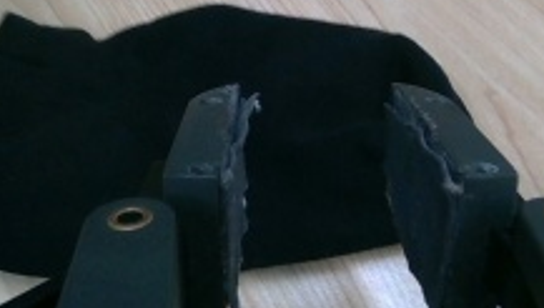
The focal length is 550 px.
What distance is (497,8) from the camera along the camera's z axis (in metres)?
0.19

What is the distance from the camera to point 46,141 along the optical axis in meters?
0.17

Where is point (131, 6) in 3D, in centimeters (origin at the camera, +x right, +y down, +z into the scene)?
(-5.2, -5.5, 19.6)

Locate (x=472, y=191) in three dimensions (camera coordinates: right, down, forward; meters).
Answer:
(0.026, 0.005, 0.071)

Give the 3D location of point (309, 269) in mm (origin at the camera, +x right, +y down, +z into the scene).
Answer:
(10, 31, 152)

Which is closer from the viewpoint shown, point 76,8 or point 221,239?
point 221,239

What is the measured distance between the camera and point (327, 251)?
152 mm

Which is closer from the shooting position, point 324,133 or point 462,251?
point 462,251

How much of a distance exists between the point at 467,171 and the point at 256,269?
9.1 cm

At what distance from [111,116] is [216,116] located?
0.10m

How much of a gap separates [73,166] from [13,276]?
0.114 ft

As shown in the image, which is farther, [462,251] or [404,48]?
[404,48]

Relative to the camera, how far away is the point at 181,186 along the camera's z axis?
7.4 cm

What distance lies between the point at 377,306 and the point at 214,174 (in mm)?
90

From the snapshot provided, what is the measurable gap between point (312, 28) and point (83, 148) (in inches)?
3.33

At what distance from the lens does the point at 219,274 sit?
76 mm

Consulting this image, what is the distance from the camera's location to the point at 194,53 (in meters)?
0.18

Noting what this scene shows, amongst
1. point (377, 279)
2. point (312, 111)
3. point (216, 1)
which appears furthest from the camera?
point (216, 1)

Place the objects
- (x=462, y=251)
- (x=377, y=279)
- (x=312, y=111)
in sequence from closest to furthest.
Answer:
1. (x=462, y=251)
2. (x=377, y=279)
3. (x=312, y=111)

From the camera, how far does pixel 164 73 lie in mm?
178

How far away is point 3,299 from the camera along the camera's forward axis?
15.2 centimetres

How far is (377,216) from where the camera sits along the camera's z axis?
6.12 inches

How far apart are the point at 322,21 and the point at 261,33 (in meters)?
0.02
